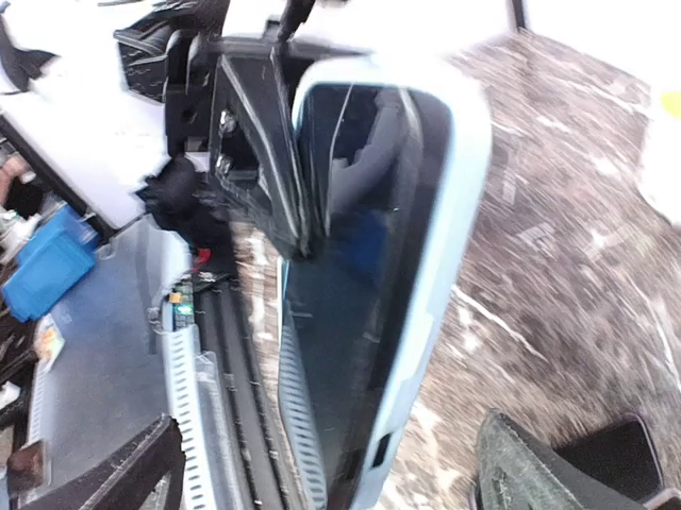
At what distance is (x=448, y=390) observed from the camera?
283 millimetres

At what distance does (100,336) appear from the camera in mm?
503

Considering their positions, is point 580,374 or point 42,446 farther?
point 42,446

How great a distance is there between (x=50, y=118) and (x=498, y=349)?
2.485 feet

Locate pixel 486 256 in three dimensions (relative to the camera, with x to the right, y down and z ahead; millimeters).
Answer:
(157, 1, 345)

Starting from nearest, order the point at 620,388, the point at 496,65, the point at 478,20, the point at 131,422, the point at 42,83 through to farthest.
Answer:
the point at 620,388
the point at 42,83
the point at 131,422
the point at 496,65
the point at 478,20

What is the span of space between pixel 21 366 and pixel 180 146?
2.382 ft

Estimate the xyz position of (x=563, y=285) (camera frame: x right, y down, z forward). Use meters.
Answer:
(0.217, 0.028, 0.293)

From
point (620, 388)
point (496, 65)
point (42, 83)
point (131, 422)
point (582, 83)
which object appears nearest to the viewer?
point (620, 388)

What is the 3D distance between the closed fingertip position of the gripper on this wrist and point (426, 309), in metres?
0.050

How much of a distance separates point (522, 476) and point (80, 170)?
0.768 meters

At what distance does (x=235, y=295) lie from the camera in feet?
1.443

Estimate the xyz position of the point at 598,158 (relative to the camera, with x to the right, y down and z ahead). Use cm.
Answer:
(33.0, -12.0, 35.5)

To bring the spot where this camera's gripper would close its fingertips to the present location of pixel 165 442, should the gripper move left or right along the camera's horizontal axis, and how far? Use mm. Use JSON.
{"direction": "left", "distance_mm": 41}

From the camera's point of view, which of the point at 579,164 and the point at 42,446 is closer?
the point at 579,164

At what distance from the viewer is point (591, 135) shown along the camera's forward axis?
38.0cm

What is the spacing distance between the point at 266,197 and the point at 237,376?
0.989 feet

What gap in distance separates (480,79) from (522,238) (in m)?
0.352

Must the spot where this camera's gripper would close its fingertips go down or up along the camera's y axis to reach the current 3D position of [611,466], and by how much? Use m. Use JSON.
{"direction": "down", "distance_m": 0.106}

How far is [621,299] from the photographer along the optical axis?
0.851ft

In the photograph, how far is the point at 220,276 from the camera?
1.537ft

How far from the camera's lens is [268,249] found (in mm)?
469

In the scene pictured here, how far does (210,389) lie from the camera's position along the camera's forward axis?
36.8 centimetres

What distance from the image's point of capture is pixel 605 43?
0.451 m

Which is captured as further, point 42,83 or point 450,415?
point 42,83

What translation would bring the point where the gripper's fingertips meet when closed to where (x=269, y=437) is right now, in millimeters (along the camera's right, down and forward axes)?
(-58, 121, 221)

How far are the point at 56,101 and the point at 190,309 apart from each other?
0.317 m
